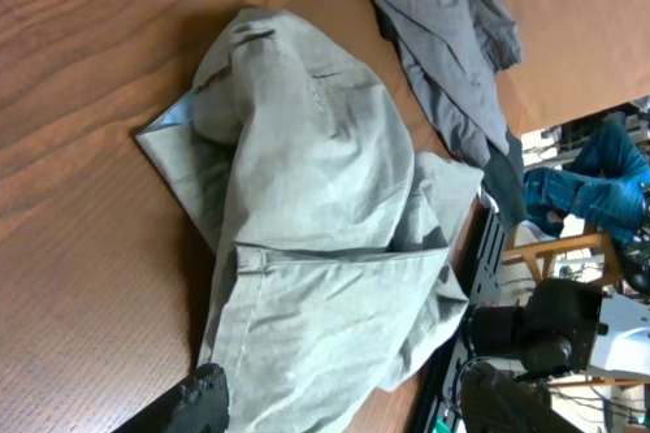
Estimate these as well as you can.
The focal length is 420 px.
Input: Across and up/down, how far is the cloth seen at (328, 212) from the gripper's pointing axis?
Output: left: 0.014 m; down: 0.048 m
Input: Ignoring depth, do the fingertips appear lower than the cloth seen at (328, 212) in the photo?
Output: yes
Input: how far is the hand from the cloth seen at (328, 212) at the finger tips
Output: 0.216 m
